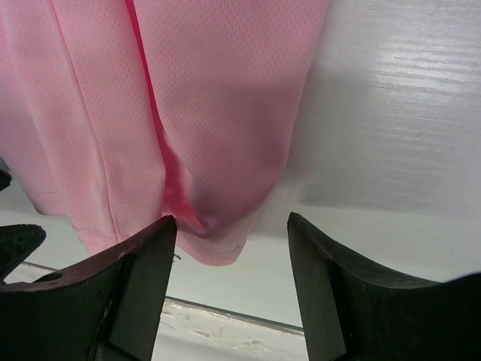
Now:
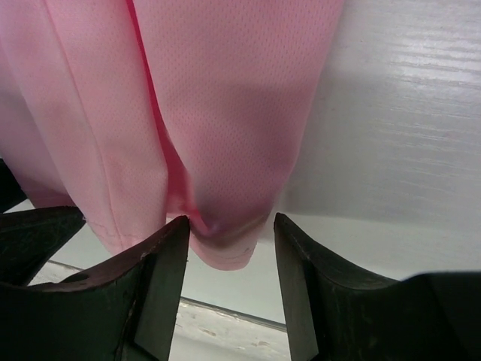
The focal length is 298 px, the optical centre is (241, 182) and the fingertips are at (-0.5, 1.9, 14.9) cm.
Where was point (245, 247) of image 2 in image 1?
[235, 243]
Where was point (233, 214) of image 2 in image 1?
[227, 211]
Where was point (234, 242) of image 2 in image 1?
[226, 239]
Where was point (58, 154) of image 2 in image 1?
[55, 160]
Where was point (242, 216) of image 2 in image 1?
[235, 213]
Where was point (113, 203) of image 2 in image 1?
[112, 204]
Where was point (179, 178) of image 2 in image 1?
[175, 177]
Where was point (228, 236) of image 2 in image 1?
[220, 233]
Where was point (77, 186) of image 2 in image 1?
[73, 189]
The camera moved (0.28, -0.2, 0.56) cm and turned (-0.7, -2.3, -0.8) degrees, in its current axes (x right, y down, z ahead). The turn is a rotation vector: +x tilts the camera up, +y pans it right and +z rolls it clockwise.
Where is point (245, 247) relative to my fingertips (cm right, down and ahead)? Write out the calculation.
Same point in image 1: (235, 243)
Lens distortion: small
Without the rotation = (235, 243) rotated by (0.7, 2.3, 0.8) degrees = (246, 239)
Shift in y = 239 - 247 = -8 px, too small to triangulate
Depth ≈ 15.4 cm
Right of the camera = (x - centre x) * depth / focal length = (245 - 241) * 15.4 / 298 = 0.2 cm
Down from the camera = (y - centre y) * depth / focal length = (247 - 182) * 15.4 / 298 = 3.4 cm
From the fingertips = (right, down, depth) - fingertips = (0.2, 3.4, 15.4) - (-0.5, 1.9, 14.9) = (0.7, 1.5, 0.5) cm
Is that point where the fingertips would close? maybe
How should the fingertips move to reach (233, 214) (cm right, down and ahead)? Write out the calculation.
Same point in image 1: (227, 211)
Lens distortion: small
Without the rotation = (227, 211) rotated by (0.7, 2.3, 0.8) degrees = (239, 207)
Shift in y = 207 - 214 = -7 px, too small to triangulate
Depth ≈ 13.0 cm
Right of the camera = (x - centre x) * depth / focal length = (233 - 241) * 13.0 / 298 = -0.3 cm
Down from the camera = (y - centre y) * depth / focal length = (214 - 182) * 13.0 / 298 = 1.4 cm
From the fingertips = (right, down, depth) - fingertips = (-0.3, 1.4, 13.0) - (-0.5, 1.9, 14.9) = (0.2, -0.5, -1.9) cm
Is that point where the fingertips would close? no
